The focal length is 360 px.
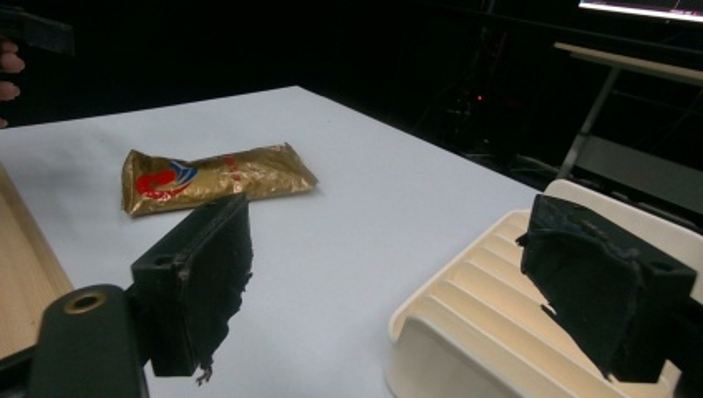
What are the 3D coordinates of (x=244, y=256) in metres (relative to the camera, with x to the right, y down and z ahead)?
(-0.027, 0.015, 0.092)

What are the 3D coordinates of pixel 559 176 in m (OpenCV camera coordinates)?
(0.962, -0.101, 1.654)

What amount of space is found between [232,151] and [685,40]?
1677 millimetres

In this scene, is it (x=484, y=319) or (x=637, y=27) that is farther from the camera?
(x=637, y=27)

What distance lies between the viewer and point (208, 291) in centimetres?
7.4

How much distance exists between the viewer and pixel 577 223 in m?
0.078

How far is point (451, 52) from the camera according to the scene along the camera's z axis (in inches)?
69.87

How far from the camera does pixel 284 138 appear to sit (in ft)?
1.776

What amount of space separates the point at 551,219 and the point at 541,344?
0.508ft

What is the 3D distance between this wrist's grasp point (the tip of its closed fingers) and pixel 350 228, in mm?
266

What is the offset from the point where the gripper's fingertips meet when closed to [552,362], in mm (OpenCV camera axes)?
(103, 84, 85)

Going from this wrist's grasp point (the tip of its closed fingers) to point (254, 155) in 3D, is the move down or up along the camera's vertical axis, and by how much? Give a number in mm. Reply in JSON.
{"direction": "up", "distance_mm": 58}

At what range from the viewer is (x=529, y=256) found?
93mm

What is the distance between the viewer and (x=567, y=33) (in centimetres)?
103.1

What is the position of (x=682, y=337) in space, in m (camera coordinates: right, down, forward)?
(0.058, 0.024, 0.062)

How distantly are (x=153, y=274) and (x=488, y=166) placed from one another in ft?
6.724

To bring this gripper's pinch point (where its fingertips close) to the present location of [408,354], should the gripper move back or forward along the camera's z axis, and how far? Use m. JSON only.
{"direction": "forward", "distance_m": 0.081}

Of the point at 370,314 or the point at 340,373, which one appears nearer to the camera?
the point at 340,373

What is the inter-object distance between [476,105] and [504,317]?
1.919 m

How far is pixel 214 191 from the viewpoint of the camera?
0.372 meters

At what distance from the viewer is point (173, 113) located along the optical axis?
56.7 cm

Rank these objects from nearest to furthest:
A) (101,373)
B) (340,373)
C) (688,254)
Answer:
(101,373) < (340,373) < (688,254)

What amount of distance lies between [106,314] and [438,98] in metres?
1.875

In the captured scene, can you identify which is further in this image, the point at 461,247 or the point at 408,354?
the point at 461,247

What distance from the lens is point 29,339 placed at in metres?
0.248

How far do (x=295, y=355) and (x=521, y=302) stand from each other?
0.155m

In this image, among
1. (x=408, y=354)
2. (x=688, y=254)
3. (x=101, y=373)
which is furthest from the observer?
(x=688, y=254)
